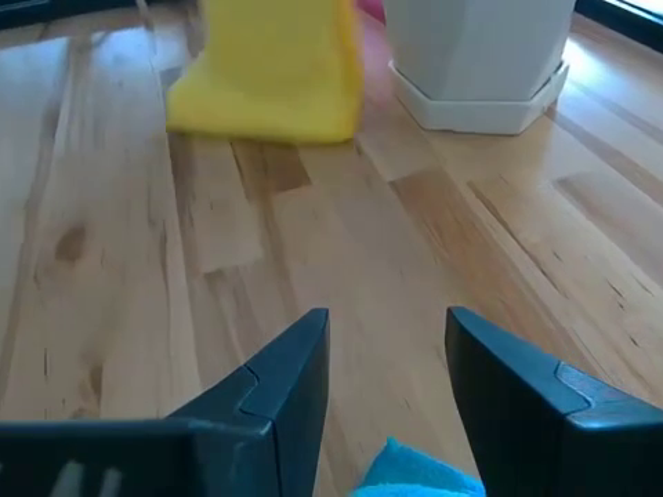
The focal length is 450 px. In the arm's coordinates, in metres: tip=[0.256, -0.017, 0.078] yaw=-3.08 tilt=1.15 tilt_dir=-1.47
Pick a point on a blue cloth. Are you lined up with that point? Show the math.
Blue cloth: at (405, 474)
Where the gripper would land if lowered vertically: (400, 445)
Gap right in the image ≈ 0.001 m
Gap up in the image ≈ -0.009 m
Image right, in the arm's axes = (cos(yaw), sin(yaw)) = (cos(-3.08), sin(-3.08)) = (-0.998, -0.062)
Image up, in the arm's axes = (-sin(yaw), cos(yaw)) = (0.062, -0.998)
Move = gap right · image right + gap up · image up = 0.001 · (-0.998, -0.062) + (-0.009) · (0.062, -0.998) = (-0.002, 0.009) m
New position = tip + move = (0.256, -0.017) + (-0.002, 0.009) = (0.254, -0.008) m
Length of the move = √((-0.002)² + 0.009²) = 0.009 m
Lined up (within 0.02 m)? 0.009 < 0.02, so yes
